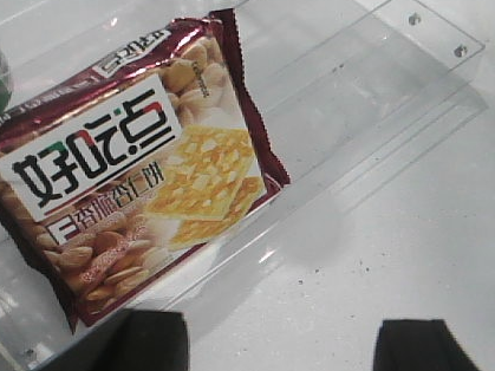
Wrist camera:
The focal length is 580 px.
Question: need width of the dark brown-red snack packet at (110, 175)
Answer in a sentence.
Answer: The real width of the dark brown-red snack packet at (110, 175) is roughly 13.4cm.

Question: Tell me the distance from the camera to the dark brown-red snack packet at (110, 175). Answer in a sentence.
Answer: The estimated depth of the dark brown-red snack packet at (110, 175) from the camera is 27.0cm.

